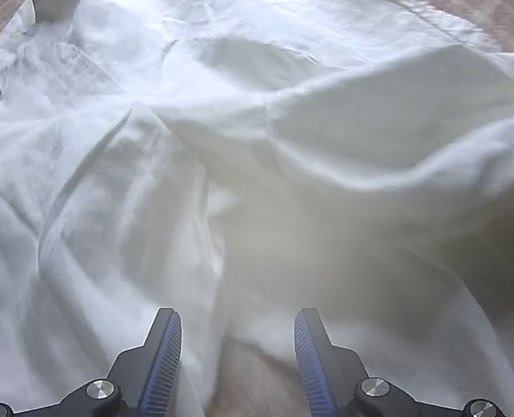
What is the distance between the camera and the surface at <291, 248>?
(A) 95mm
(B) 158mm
B
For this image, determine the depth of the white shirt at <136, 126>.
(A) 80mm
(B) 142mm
B
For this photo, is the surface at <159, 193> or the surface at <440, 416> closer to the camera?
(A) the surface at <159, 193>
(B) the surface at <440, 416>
B
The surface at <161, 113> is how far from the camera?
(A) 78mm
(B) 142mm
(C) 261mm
B
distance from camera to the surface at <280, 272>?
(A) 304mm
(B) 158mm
B
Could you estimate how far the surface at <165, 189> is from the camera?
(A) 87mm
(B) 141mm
B
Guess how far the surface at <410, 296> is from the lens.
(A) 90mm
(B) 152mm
B
